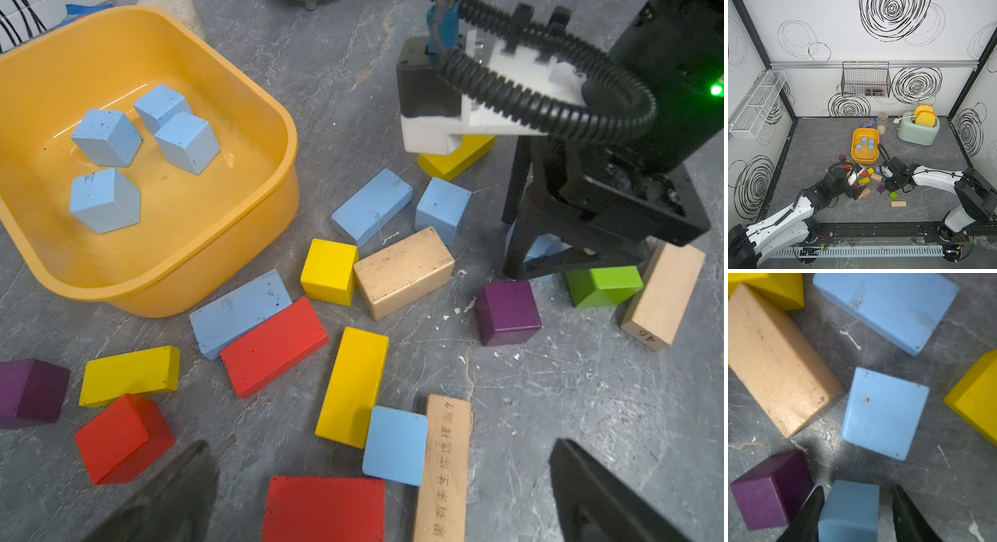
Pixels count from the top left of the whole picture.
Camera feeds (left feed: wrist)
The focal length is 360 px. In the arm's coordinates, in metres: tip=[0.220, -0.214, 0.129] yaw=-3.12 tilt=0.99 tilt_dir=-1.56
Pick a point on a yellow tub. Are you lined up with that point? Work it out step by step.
Yellow tub: at (255, 209)
Going straight down, the gripper lands at: (380, 455)
Offset right in the picture ≈ -0.075 m
Offset up in the picture ≈ 0.122 m
Picture right, in the arm's axes = (cos(yaw), sin(yaw)) = (cos(-3.12), sin(-3.12)) = (-1.000, -0.022)
Picture up, in the arm's axes = (-sin(yaw), cos(yaw)) = (0.022, -1.000)
Move = offset right × picture right + offset up × picture up = -0.075 × (-1.000, -0.022) + 0.122 × (0.022, -1.000) = (0.078, -0.120) m
Goal = tip + move = (0.220, -0.214) + (0.078, -0.120) = (0.298, -0.334) m
Length of the move = √(0.078² + (-0.120)²) = 0.143 m
Lined up (within 0.02 m)? 0.143 ≥ 0.02, so no
